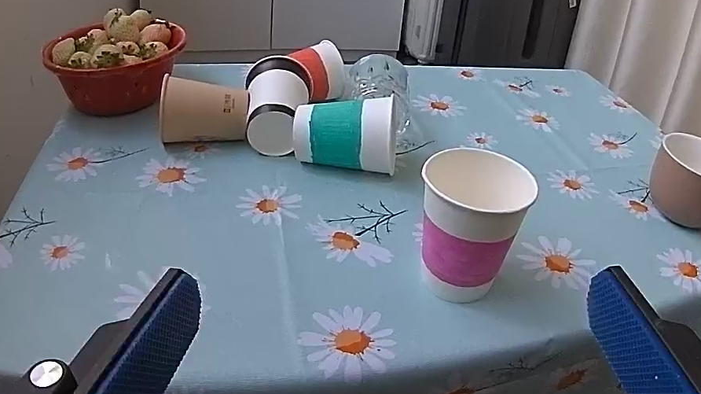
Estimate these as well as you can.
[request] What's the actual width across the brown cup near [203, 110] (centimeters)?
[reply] I'd estimate 5.9 centimeters.
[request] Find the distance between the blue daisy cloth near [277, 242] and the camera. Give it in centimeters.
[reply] Close to 36.6 centimeters.
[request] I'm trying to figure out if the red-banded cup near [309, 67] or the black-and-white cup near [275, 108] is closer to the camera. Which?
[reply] The black-and-white cup is nearer.
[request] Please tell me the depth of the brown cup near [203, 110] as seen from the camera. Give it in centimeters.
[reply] Its depth is about 44.6 centimeters.
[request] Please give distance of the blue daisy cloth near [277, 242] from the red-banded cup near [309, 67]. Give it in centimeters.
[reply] About 23.8 centimeters, straight-line.
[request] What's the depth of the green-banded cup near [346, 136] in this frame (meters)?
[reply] About 0.433 meters.
